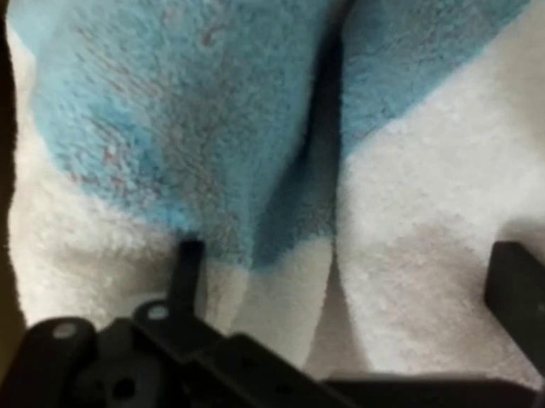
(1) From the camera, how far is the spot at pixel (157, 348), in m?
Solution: ~0.105 m
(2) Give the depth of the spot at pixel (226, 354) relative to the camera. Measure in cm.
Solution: ~9.3 cm
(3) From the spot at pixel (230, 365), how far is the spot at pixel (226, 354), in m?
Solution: ~0.003 m
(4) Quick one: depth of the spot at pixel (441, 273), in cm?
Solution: ~15.9 cm
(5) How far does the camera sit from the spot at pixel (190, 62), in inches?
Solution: ~5.4 in
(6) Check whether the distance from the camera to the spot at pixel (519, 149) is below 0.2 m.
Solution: Yes
